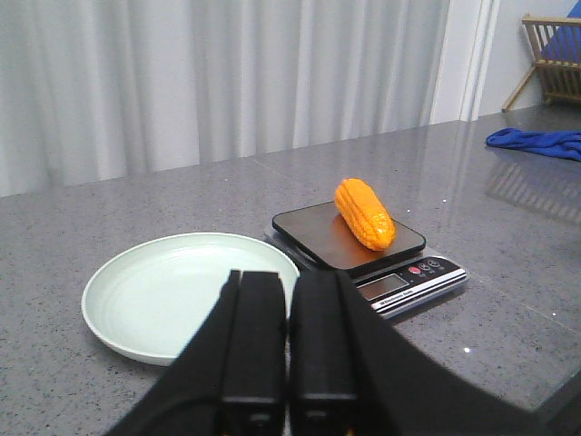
- i need the depth for the point at (62, 317)
- Approximately 413mm
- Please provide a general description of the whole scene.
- A speckled grey surface holds a pale round dish, a device with a dark square platform and a small display, and an elongated orange object resting on that platform. Pale vertical panels or folds stand behind them, with blue fabric and part of a slatted wooden structure at the right. The dark fingers of a gripper extend into the view from the bottom.
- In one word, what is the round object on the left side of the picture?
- Plate
- Figure out whether the pale green plate located at (186, 292) or the point at (187, 173) is nearer the camera.
- The pale green plate located at (186, 292)
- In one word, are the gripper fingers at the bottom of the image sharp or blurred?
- Blurred
- nearer the camera? the point at (220, 182) or the point at (220, 282)
- The point at (220, 282)
- Am I right that the wooden rack located at (554, 46) is closer to the camera than the blue cloth located at (536, 142), or not?
- Nope
